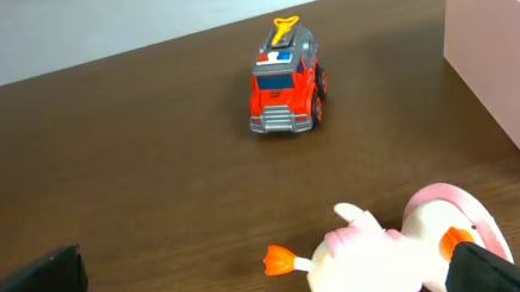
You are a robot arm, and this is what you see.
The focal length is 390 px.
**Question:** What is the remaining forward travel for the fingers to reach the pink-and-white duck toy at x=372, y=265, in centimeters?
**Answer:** 7.2

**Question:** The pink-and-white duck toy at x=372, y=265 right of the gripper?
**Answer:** Yes

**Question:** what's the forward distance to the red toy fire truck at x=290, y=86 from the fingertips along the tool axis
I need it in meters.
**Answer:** 0.237

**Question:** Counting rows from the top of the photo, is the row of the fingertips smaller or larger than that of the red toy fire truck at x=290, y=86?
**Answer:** Larger

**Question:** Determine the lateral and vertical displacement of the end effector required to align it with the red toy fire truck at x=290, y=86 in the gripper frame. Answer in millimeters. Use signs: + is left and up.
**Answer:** [-18, -38]

